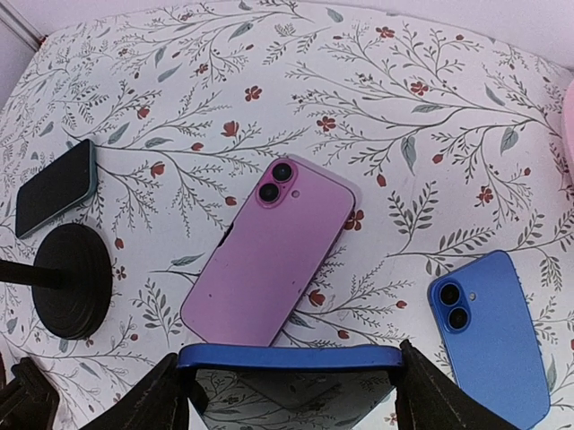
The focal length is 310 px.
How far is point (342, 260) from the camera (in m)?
0.207
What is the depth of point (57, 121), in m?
0.305
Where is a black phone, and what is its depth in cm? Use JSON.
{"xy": [66, 183], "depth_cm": 25.9}
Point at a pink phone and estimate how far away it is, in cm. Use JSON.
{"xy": [252, 282], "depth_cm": 20.5}
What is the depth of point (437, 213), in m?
0.204
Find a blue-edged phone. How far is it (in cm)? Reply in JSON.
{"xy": [479, 306], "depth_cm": 17.5}
